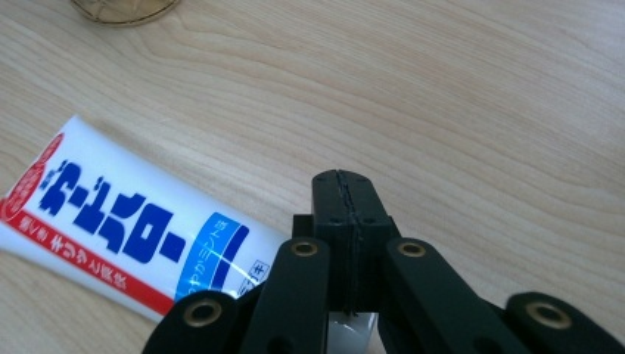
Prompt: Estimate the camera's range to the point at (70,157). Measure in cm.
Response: Somewhere near 13.1 cm.

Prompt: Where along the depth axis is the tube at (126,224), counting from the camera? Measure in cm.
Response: Around 11.9 cm.

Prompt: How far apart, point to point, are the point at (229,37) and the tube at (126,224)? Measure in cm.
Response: Around 11.8 cm.

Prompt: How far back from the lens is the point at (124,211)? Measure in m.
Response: It's about 0.121 m away.

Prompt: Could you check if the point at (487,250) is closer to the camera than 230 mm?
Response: Yep

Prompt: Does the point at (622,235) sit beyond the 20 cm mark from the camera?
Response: Nope

